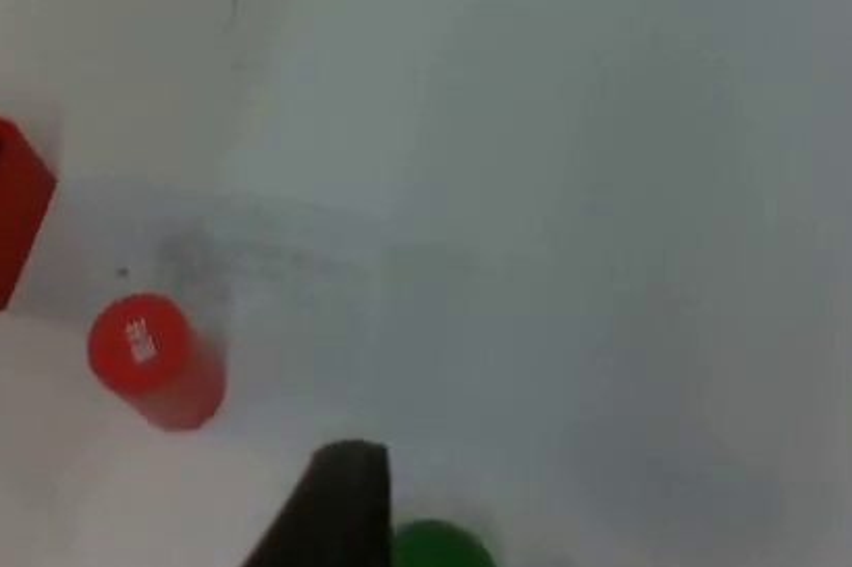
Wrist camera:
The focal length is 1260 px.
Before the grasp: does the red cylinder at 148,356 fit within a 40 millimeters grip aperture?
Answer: yes
